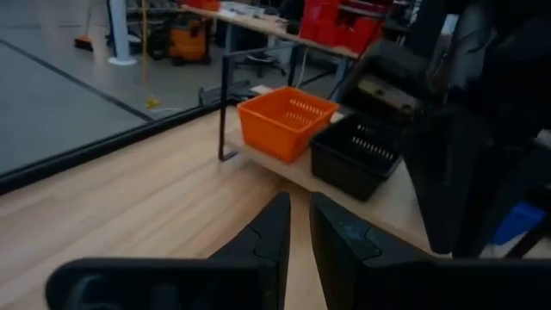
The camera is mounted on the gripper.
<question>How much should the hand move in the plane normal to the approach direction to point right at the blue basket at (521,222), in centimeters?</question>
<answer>Aligning the claw with the blue basket at (521,222) in the tool frame takes 27.6 cm right and 12.7 cm down.</answer>
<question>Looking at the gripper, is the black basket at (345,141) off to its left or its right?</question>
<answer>Right!</answer>
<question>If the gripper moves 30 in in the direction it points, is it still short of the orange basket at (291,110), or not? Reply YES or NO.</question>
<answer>NO</answer>
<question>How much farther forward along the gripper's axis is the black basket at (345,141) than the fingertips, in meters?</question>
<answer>0.383 m or so.</answer>
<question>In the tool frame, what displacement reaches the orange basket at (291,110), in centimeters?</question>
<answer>You'd move 1.5 cm right, 4.3 cm down and 43.7 cm forward.</answer>
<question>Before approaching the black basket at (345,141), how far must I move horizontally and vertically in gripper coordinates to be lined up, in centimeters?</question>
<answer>The alignment correction needed for the black basket at (345,141) in the gripper's own frame is 11.0 cm right and 8.8 cm down.</answer>
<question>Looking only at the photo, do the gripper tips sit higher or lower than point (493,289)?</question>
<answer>The gripper tips are higher in the photo.</answer>
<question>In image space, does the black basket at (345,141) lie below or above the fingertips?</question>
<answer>In the photo, the black basket at (345,141) is above the fingertips.</answer>
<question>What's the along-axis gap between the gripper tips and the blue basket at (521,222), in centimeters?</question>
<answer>Around 18.3 cm forward.</answer>
